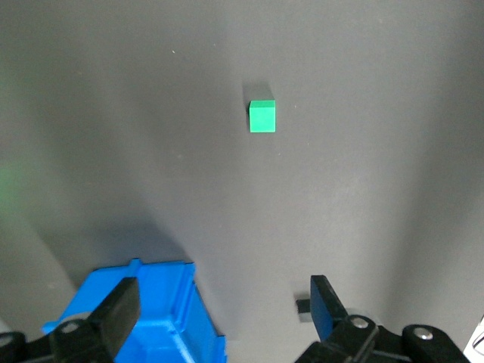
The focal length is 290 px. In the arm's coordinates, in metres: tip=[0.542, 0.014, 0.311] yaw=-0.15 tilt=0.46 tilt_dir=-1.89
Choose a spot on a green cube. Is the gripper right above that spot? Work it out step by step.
Green cube: pixel (261, 110)
Going straight down, the gripper lands at: (252, 123)
Offset right in the image ≈ 0.012 m
Offset up in the image ≈ 0.019 m
Image right, in the arm's axes = (cos(yaw), sin(yaw)) = (cos(-0.15), sin(-0.15)) = (0.989, -0.149)
Image up, in the arm's axes = (-sin(yaw), cos(yaw)) = (0.149, 0.989)
Move = offset right × image right + offset up × image up = 0.012 × (0.989, -0.149) + 0.019 × (0.149, 0.989) = (0.015, 0.017) m
Target = tip + move = (0.542, 0.014) + (0.015, 0.017) = (0.557, 0.031) m
Length of the move = √(0.015² + 0.017²) = 0.023 m
Lined up (within 0.02 m)? 0.023 ≥ 0.02, so no
